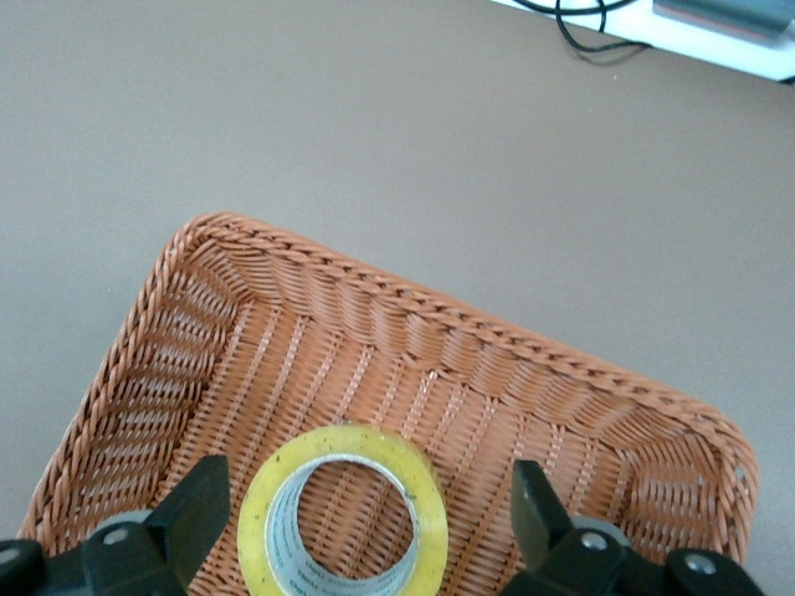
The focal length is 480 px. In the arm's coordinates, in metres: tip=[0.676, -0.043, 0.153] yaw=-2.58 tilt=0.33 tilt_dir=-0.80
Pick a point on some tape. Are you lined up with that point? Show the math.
Tape: at (343, 441)
Spot straight below the gripper: (396, 461)
Error right in the image ≈ -0.029 m
Error up in the image ≈ 0.011 m
Image right, in the arm's axes = (cos(yaw), sin(yaw)) = (cos(-2.58), sin(-2.58)) = (-0.846, -0.533)
Image up, in the arm's axes = (-sin(yaw), cos(yaw)) = (0.533, -0.846)
Move = error right · image right + error up · image up = -0.029 · (-0.846, -0.533) + 0.011 · (0.533, -0.846) = (0.030, 0.006) m
New position = tip + move = (0.676, -0.043) + (0.030, 0.006) = (0.706, -0.037) m
Length of the move = √(0.030² + 0.006²) = 0.031 m
Lined up (within 0.02 m)? 0.031 ≥ 0.02, so no
